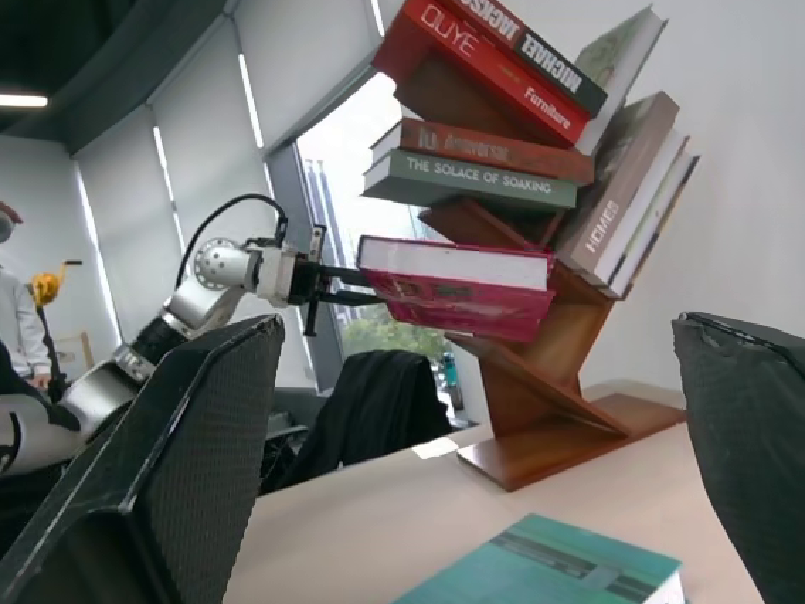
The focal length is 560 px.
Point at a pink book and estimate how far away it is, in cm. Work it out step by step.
Location: (455, 288)
Endpoints: (366, 278), (551, 299)
Apparent size = sqrt((551 - 366)**2 + (299 - 278)**2) = 186 px
Actual size ~ 17.7 cm
Distance from the camera = focal length * actual size / apparent size = 560 * 17.7 / 186 = 53.3 cm
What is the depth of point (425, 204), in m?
0.64
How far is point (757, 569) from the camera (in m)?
0.08
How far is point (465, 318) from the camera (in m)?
0.58
